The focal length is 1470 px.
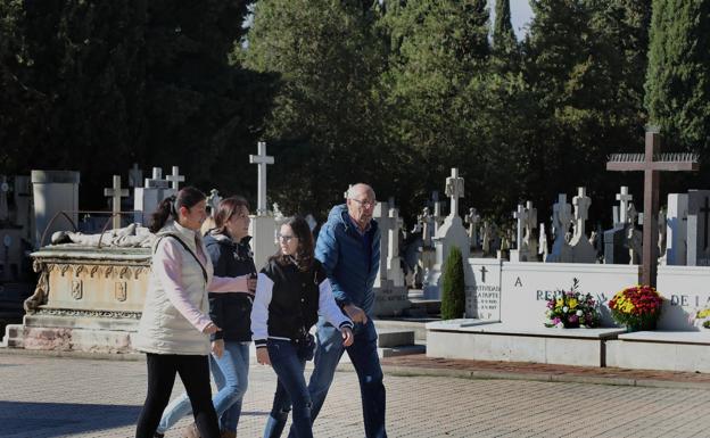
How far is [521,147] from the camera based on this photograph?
54.5 meters

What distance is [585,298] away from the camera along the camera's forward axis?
59.2ft

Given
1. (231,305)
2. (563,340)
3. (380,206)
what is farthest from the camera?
(380,206)

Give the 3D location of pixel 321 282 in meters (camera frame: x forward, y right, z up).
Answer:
(9.40, -0.21, -0.41)

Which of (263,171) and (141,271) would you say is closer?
(141,271)

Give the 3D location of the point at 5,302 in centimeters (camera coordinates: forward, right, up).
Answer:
(3019, -717, -170)

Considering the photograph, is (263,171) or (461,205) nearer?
(263,171)

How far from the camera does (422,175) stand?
5109 cm

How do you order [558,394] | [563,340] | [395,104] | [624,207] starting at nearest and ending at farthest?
[558,394]
[563,340]
[624,207]
[395,104]

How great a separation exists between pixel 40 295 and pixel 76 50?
22.9 metres

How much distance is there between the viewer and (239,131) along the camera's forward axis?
45.8 metres

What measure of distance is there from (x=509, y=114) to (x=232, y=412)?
4400 centimetres

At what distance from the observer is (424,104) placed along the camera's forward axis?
5259cm

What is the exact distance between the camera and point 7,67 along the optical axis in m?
40.8

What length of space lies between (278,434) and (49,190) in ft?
69.8

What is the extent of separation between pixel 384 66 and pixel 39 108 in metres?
19.3

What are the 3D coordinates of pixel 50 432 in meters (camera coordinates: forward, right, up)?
(11.45, -2.36, -1.66)

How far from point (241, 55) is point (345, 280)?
4921 centimetres

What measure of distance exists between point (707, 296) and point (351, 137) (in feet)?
114

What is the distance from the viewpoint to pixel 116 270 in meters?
18.7

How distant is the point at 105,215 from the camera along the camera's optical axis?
3541 centimetres

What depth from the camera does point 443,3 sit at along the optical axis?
56.6 m

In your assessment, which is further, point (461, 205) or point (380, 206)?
point (461, 205)
